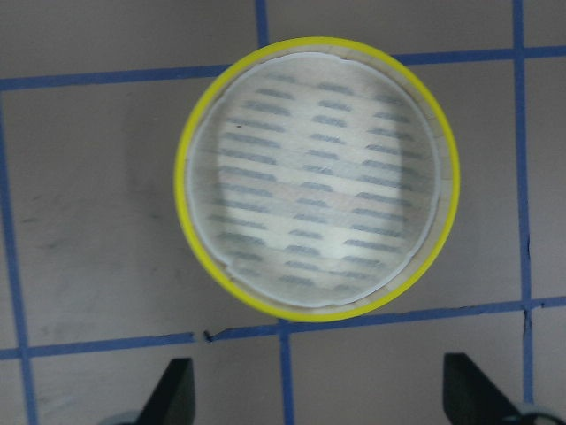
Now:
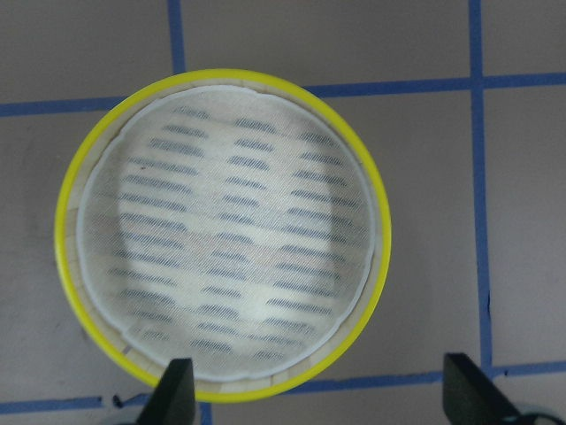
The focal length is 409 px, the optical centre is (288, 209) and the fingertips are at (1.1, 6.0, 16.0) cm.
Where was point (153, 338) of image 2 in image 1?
[248, 274]
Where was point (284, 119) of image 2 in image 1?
[361, 82]
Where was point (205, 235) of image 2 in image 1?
[292, 185]
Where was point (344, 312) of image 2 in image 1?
[412, 248]
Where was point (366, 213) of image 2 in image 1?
[431, 164]
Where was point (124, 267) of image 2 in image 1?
[222, 213]
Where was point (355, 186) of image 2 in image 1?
[421, 140]
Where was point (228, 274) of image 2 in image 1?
[312, 218]
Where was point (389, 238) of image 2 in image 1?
[457, 181]
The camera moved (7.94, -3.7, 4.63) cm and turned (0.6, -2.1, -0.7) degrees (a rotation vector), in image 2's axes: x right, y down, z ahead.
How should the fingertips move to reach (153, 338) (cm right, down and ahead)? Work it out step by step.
Same point in image 1: (248, 274)
Lens distortion: small
With the camera's turn undone = (248, 274) rotated by (-0.6, 2.1, 0.7) degrees = (262, 278)
Shift in x = 262 − 153 = 109 px
Pixels from centre = 262 − 288 = -26 px
Depth = (focal length × move right − pixels from centre × move ahead) ÷ shift = (409 × 7.94 − (-26) × 4.63) ÷ 109 = (3247.46 − (-120.38)) ÷ 109 = 3367.84 ÷ 109 = 30.9 cm
Right of the camera = (x − centre x) × depth ÷ focal length = (153 − 288) × 30.9 ÷ 409 = -10.2 cm
Down from the camera = (y − centre y) × depth ÷ focal length = (338 − 209) × 30.9 ÷ 409 = 9.7 cm
Offset = (right, down, depth) − fingertips = (-10.2, 9.7, 30.9) − (1.1, 6.0, 16.0) = (-11.3, 3.7, 14.9) cm
Is that point where the fingertips would close? no
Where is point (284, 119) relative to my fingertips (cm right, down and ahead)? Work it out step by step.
Same point in image 1: (361, 82)
Lens distortion: small
With the camera's turn undone = (361, 82) rotated by (-0.6, 2.1, 0.7) degrees = (378, 87)
Shift in x = 378 − 284 = 94 px
Pixels from centre = 378 − 288 = 90 px
Depth = (focal length × move right − pixels from centre × move ahead) ÷ shift = (409 × 7.94 − 90 × 4.63) ÷ 94 = (3247.46 − 416.7) ÷ 94 = 2830.76 ÷ 94 = 30.1 cm
Right of the camera = (x − centre x) × depth ÷ focal length = (284 − 288) × 30.1 ÷ 409 = -0.3 cm
Down from the camera = (y − centre y) × depth ÷ focal length = (119 − 209) × 30.1 ÷ 409 = -6.6 cm
Offset = (right, down, depth) − fingertips = (-0.3, -6.6, 30.1) − (1.1, 6.0, 16.0) = (-1.4, -12.6, 14.1) cm
Is that point where the fingertips would close? no
